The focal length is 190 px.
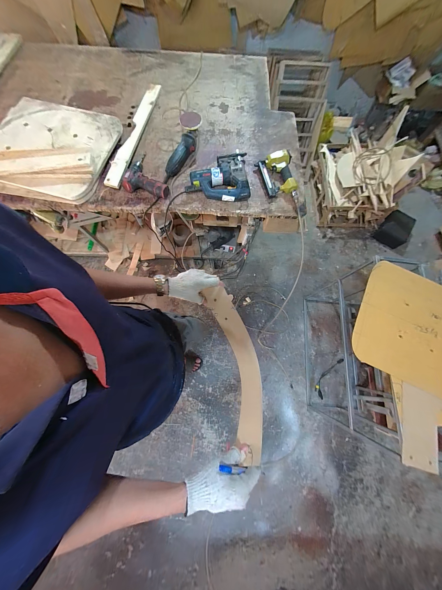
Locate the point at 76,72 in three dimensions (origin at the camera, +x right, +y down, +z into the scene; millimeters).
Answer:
(-754, -1156, 1011)

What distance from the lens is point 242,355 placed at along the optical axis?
555mm

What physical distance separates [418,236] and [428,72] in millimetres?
1028

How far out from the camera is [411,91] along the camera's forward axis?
130.9 centimetres

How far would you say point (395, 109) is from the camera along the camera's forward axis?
1.383 metres

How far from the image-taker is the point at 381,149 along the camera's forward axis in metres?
1.321

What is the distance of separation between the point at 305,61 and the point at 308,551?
2920mm

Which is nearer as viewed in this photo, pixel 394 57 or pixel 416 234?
pixel 394 57

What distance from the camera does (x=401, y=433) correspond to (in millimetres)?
679

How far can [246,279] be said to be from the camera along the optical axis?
1518mm

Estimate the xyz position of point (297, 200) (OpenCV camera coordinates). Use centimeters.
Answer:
(32.5, -39.9, 82.2)

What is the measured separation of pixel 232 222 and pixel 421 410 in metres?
1.080

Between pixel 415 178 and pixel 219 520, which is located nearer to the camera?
pixel 219 520

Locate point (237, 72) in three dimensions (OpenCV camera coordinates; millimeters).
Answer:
(86, -1148, 1001)

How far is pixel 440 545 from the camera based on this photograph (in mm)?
1105

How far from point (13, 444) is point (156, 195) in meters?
0.862

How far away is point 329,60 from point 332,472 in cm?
258.5

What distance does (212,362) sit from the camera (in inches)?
52.68

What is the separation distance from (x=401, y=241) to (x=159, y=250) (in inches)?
70.61

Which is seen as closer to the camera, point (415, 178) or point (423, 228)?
point (415, 178)

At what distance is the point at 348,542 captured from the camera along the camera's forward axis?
1.066m
